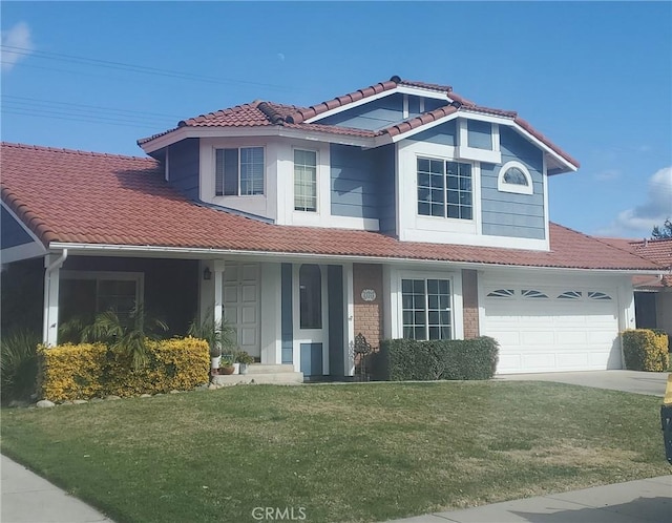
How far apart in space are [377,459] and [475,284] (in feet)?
34.6

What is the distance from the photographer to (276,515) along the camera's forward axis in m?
6.59

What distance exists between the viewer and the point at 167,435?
9.74m

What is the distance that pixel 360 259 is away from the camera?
16.0 meters

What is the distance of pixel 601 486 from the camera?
812 cm

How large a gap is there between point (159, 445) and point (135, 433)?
95 cm

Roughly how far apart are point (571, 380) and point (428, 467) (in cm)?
995

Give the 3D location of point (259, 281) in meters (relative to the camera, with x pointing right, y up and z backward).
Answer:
(-1.64, -0.44, -16.22)

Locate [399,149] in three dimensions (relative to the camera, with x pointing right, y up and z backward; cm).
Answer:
(150, 263, -1772)

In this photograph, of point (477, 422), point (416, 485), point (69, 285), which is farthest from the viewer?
point (69, 285)

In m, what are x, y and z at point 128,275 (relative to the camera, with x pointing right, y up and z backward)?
(-4.67, -0.32, -16.94)

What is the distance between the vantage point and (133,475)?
777cm

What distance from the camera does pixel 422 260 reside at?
16.7 m

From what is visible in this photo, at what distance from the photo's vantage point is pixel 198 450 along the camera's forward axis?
8906 millimetres

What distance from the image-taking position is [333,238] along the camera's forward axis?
54.4ft

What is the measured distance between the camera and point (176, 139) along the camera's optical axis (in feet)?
57.1

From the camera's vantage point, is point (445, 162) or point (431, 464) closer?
point (431, 464)

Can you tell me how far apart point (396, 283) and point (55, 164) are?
859 cm

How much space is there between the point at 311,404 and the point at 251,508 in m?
5.31

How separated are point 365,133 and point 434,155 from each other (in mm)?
1803

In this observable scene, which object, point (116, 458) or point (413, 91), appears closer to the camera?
point (116, 458)

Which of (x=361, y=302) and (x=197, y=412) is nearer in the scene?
(x=197, y=412)

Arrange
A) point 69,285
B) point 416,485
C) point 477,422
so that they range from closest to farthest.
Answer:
point 416,485 → point 477,422 → point 69,285
